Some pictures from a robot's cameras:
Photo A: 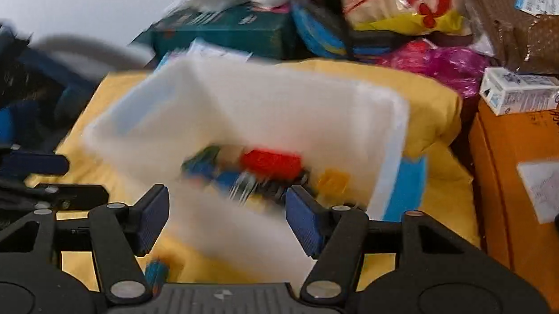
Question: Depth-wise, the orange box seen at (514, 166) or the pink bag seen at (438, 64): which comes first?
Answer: The orange box

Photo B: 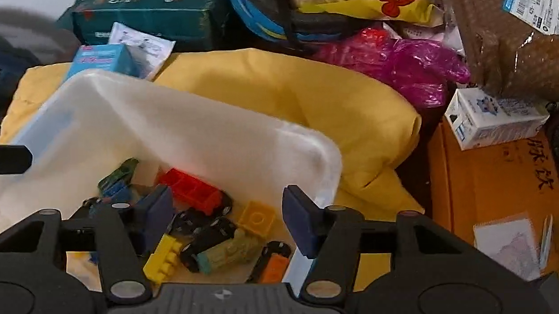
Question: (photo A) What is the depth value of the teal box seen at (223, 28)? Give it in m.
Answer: 0.581 metres

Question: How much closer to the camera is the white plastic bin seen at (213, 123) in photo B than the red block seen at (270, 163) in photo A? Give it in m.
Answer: 0.110 metres

